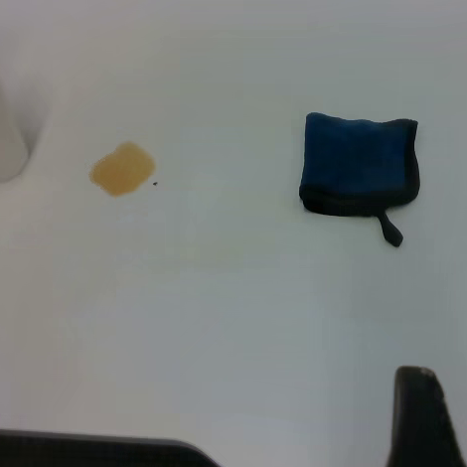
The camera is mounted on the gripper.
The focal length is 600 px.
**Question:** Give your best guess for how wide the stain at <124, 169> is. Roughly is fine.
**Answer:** Edge to edge, the stain at <124, 169> spans 2 in.

